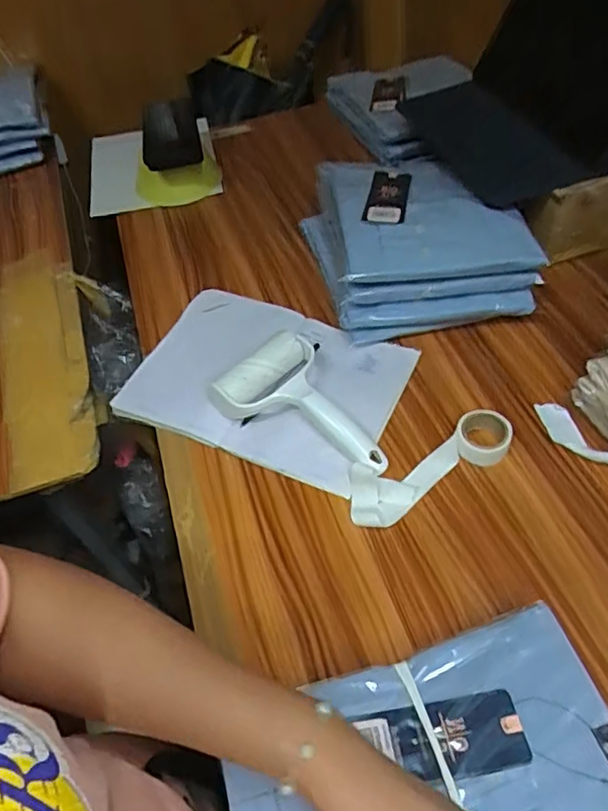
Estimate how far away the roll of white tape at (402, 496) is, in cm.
54.4
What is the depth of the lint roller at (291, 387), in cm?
58.7
